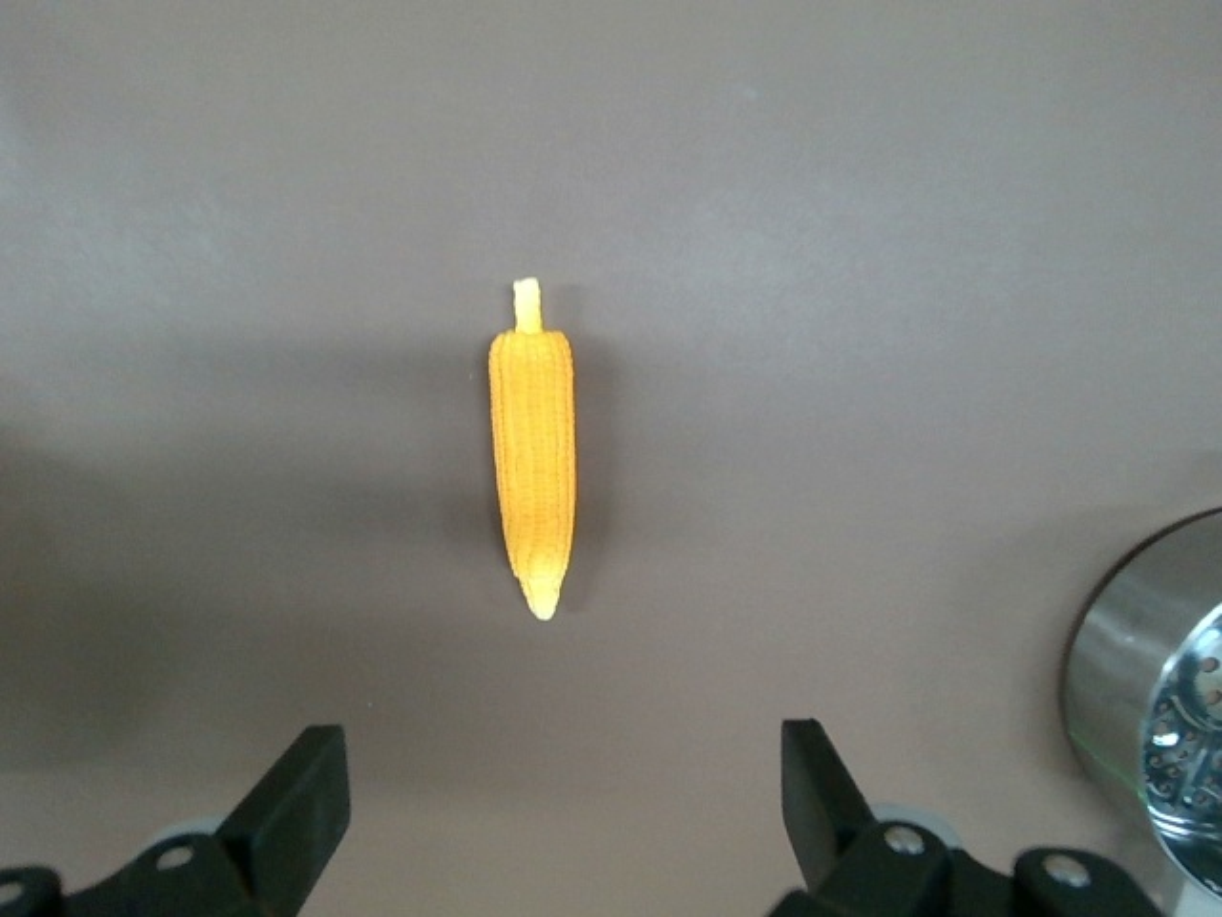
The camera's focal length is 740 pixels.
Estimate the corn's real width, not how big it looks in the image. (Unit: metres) 0.049
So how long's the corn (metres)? 0.211
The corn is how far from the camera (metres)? 0.432
